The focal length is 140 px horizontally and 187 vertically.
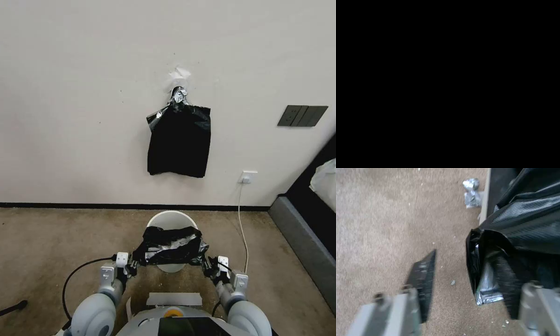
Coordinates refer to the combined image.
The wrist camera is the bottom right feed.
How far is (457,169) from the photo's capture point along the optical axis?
53.9 centimetres

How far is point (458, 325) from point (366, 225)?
1.249ft

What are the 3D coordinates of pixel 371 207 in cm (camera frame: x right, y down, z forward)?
(-27.0, -11.8, 48.1)

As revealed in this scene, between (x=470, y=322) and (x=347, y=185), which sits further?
(x=347, y=185)

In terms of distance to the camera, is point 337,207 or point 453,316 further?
point 337,207

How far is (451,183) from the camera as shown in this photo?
0.517 metres

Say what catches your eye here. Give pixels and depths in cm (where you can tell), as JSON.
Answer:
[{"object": "silvery scrap", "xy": [471, 193], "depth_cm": 49.9}, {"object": "bag", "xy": [531, 230]}]

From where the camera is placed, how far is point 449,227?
0.454 metres

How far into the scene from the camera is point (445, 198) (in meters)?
0.494

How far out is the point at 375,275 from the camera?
16.32 inches

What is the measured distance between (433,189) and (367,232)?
0.254 meters

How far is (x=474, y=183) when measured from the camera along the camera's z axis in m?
0.513

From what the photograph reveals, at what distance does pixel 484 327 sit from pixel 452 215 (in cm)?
28.2

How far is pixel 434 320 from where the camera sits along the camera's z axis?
0.371 metres

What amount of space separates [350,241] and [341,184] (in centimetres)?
19.3

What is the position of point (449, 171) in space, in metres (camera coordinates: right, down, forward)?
(0.007, -0.243, 0.537)

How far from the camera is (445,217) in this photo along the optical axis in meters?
0.467

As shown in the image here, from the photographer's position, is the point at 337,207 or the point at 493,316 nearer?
the point at 493,316
